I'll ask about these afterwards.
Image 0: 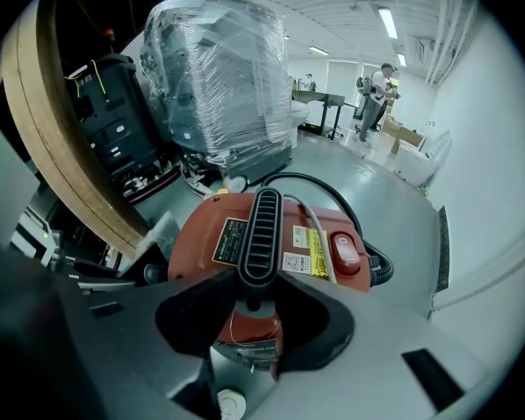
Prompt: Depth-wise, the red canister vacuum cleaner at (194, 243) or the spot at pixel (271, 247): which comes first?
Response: spot at pixel (271, 247)

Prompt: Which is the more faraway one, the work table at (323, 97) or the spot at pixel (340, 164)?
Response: work table at (323, 97)

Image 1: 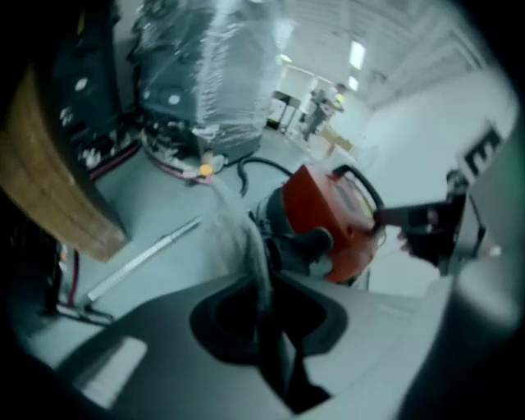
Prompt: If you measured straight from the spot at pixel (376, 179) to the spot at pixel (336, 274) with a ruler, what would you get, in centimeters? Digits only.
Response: 198

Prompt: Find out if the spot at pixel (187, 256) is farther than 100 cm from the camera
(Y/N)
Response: N.

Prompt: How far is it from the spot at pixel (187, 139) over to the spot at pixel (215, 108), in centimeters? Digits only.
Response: 25

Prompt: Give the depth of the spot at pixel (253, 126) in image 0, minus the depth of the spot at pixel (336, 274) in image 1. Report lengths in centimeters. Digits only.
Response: 43

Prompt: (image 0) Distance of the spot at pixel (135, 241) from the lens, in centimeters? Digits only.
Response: 44

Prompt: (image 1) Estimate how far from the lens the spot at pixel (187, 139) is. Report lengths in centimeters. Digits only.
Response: 53

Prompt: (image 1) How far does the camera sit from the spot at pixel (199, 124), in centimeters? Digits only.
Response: 42

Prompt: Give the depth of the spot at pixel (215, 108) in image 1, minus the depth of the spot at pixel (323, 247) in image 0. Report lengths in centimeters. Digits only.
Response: 25

